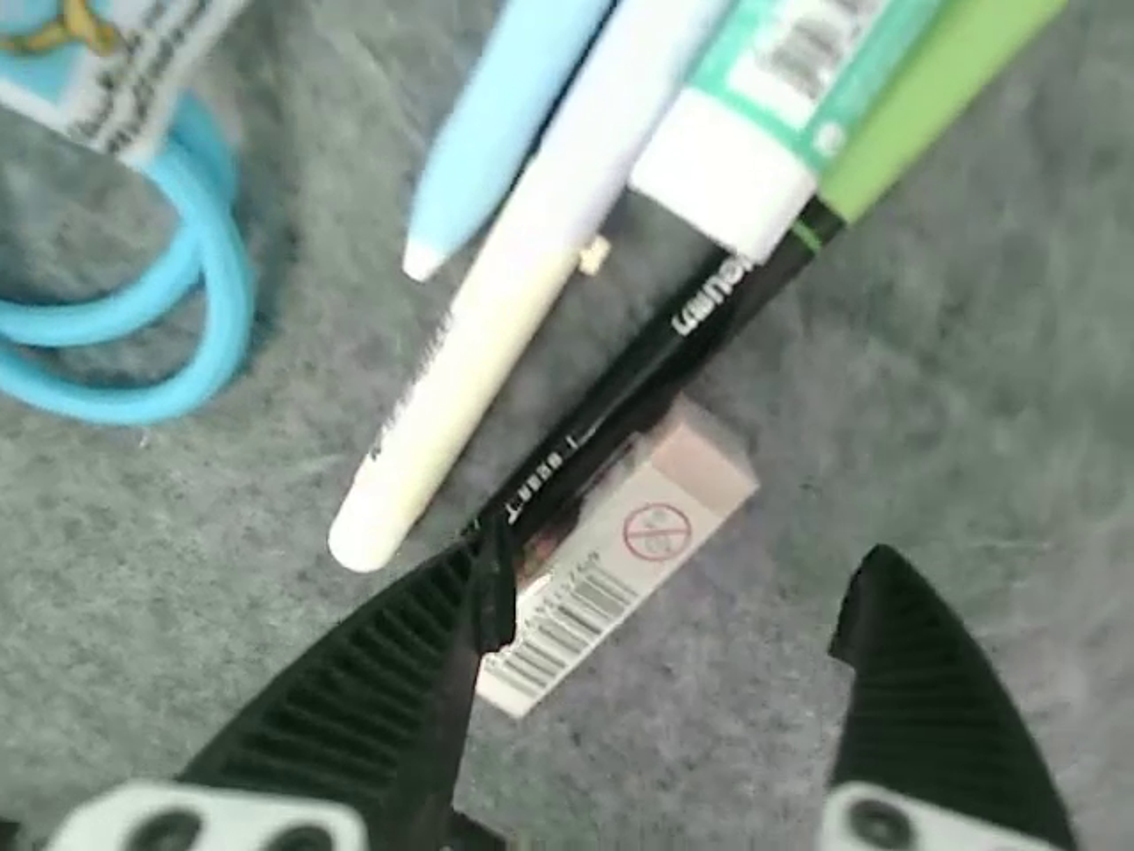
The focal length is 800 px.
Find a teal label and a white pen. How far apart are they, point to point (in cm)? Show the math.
Teal label: pixel (798, 105), depth ≈ 8.7 cm
White pen: pixel (507, 302), depth ≈ 10.9 cm
Difference across the image ≈ 3.8 cm
Depth difference = 10.9 - 8.7 = 2.2 cm
Straight-line distance = √(difference across the image² + depth difference²) = √(3.8² + 2.2²) = 4.4 cm
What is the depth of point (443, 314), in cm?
11.9
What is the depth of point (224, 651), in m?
0.148
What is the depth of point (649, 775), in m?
0.158
